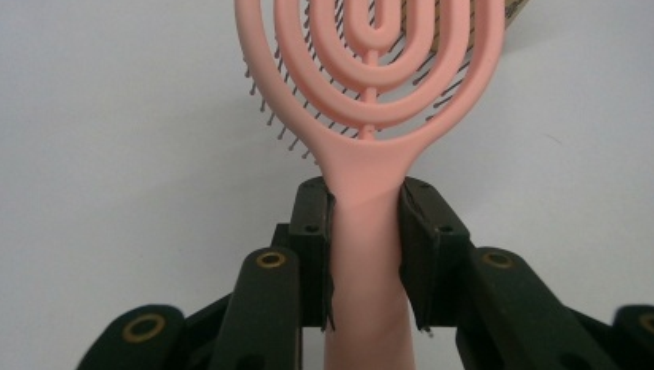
Operator: What's the distance to the spot at (538, 259) from the camera position in centimetres? Digits only.
Robot: 17.4
Operator: the depth at the spot at (561, 169) in centimetres? Digits only.
Robot: 19.9
Operator: The spot at (11, 312) is how far from the camera in centimetres? Digits only.
Robot: 13.9
